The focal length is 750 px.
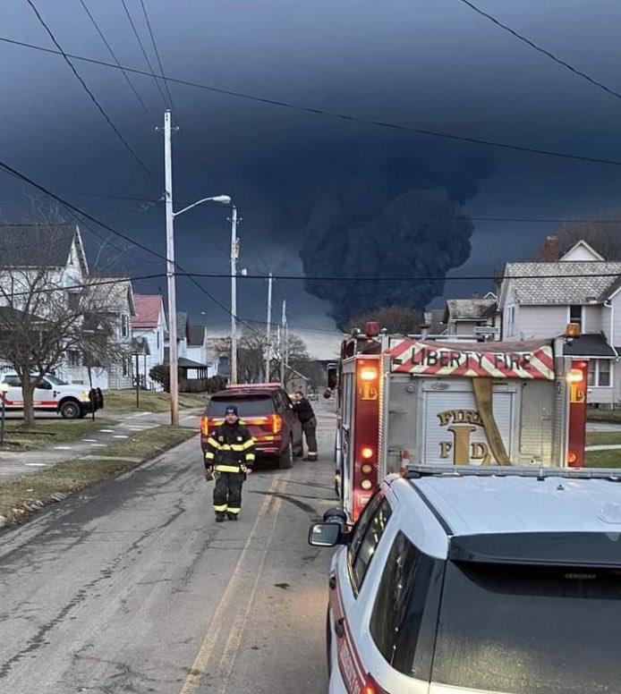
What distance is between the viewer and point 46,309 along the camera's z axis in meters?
23.2

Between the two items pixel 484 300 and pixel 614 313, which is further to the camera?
pixel 484 300

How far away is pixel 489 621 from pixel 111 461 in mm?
16205

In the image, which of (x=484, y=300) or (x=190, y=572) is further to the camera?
(x=484, y=300)

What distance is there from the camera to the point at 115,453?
63.2ft

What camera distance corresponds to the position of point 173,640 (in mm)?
5633

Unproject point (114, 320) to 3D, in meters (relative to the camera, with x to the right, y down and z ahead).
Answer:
(-6.71, -0.90, 25.66)

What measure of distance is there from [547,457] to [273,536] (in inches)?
140

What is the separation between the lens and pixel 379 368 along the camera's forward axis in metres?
8.04

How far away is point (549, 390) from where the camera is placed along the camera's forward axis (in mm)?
8336

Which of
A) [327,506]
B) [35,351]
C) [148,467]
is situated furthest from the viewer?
[35,351]

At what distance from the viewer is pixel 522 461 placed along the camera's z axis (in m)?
8.32

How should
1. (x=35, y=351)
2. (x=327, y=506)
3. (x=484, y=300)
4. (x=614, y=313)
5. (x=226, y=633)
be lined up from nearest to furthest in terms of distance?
(x=226, y=633) < (x=327, y=506) < (x=35, y=351) < (x=614, y=313) < (x=484, y=300)

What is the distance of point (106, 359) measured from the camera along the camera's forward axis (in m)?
26.0

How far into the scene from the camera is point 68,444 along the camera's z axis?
21078 millimetres

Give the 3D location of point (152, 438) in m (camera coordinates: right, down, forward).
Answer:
(-4.95, 2.87, 23.53)

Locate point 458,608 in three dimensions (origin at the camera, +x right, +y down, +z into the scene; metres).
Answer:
(0.44, 0.77, 2.21)

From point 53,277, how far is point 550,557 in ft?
79.2

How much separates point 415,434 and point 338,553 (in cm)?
381

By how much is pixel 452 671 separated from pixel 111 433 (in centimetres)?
2430

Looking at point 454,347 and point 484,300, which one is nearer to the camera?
point 454,347

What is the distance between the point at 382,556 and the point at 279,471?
13895mm

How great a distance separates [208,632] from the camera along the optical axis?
5828 mm
